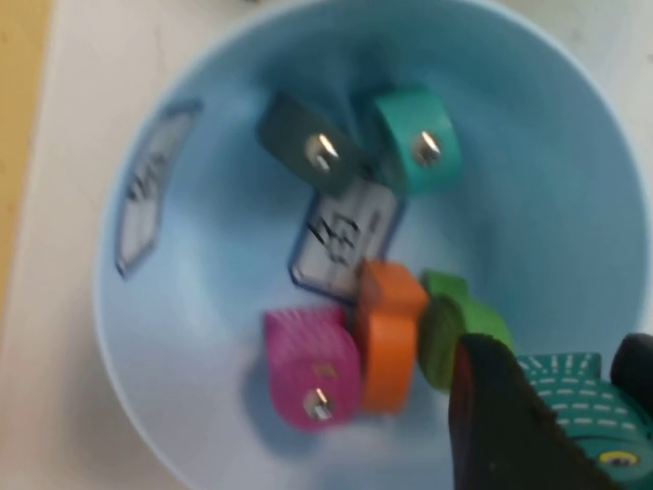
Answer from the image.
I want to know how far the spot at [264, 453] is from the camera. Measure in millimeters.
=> Looks like 156 mm.
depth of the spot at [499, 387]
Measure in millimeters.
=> Close to 90 mm.
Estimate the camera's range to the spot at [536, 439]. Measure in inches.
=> That's 3.0 in.
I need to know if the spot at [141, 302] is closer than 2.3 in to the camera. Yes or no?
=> No.
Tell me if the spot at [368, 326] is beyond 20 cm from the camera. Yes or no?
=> No.
